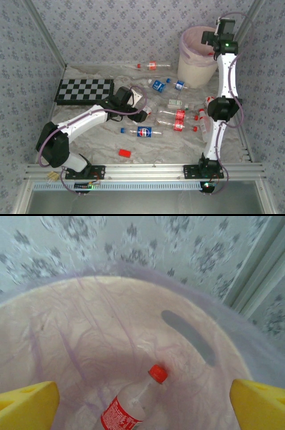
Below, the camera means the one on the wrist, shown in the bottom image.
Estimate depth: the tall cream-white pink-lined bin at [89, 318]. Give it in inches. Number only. 9.4
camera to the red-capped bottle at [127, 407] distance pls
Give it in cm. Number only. 26.8
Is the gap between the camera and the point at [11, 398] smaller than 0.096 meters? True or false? true
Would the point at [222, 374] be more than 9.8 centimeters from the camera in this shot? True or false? true
